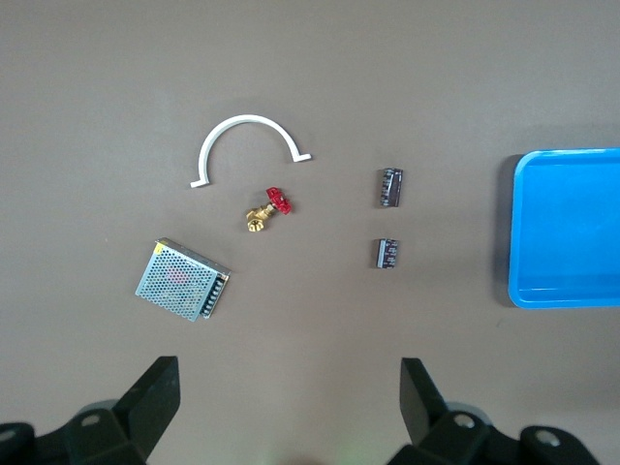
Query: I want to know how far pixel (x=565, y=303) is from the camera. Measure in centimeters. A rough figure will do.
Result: around 63cm
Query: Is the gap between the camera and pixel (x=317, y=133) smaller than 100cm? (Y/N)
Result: Y
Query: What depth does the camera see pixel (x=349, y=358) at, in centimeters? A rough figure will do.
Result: around 68cm
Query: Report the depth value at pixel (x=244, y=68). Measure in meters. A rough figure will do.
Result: around 0.60m
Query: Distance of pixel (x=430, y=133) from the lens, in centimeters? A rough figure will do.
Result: around 62cm
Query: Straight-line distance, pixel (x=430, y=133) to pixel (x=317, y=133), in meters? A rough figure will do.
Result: around 0.19m
